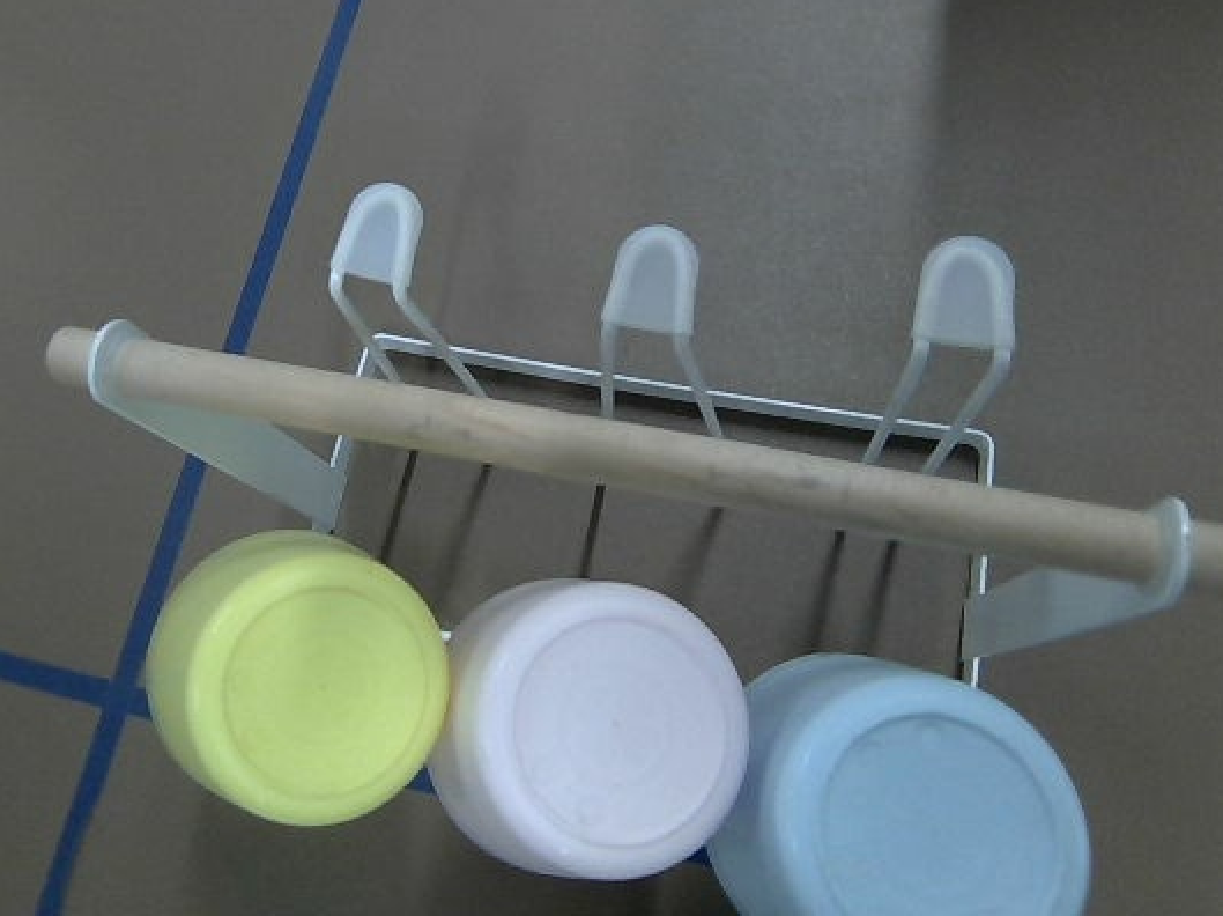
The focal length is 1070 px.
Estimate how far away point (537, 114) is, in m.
0.448
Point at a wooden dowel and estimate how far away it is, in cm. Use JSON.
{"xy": [1032, 528], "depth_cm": 19.7}
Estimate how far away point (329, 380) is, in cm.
23.0
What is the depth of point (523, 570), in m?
0.380
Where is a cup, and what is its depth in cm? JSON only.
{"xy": [297, 662], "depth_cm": 22.6}
